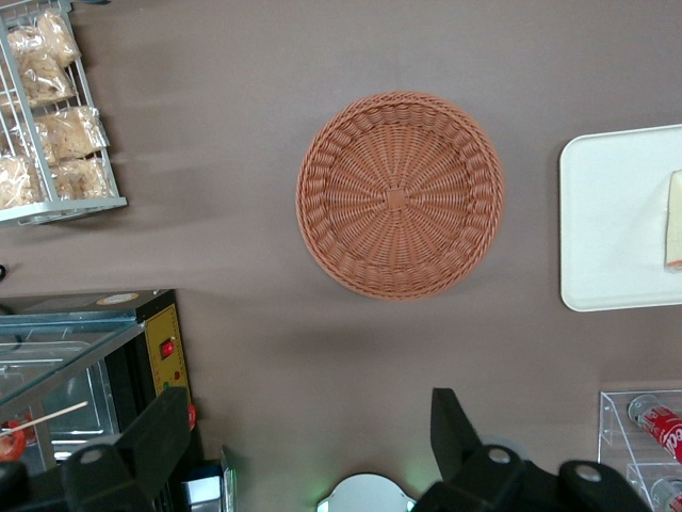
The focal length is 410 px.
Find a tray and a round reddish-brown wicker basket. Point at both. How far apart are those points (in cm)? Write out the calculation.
Tray: at (614, 180), depth ≈ 60.4 cm
Round reddish-brown wicker basket: at (401, 191), depth ≈ 62.1 cm
Offset across the image ≈ 31.2 cm
Depth offset = 62.1 - 60.4 = 1.7 cm
Total distance = √(offset across the image² + depth offset²) = √(31.2² + 1.7²) = 31.2 cm
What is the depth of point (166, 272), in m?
0.697
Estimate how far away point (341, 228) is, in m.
0.642
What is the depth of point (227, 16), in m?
0.607
